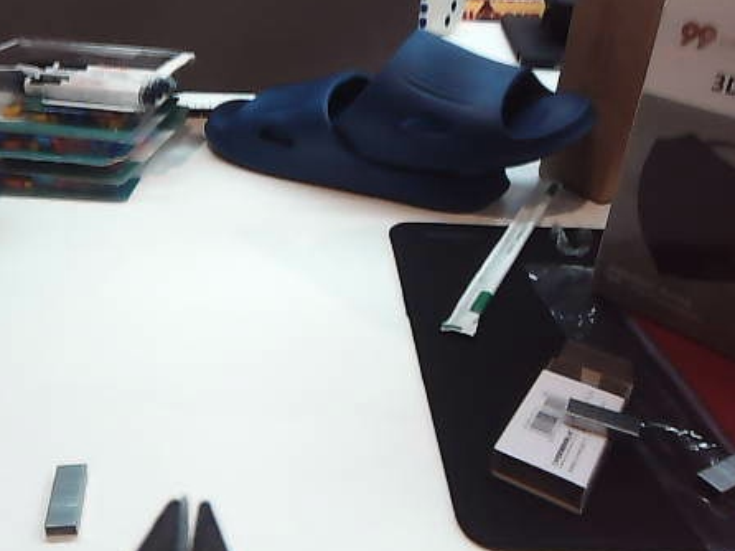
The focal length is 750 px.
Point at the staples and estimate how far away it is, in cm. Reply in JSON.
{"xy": [65, 499], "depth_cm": 31.0}
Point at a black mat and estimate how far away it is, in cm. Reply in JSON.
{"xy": [483, 388], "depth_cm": 37.9}
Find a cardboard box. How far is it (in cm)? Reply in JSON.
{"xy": [694, 83], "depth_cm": 37.2}
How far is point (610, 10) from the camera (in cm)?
55.5
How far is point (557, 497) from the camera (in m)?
0.308
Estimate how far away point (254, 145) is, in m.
0.637
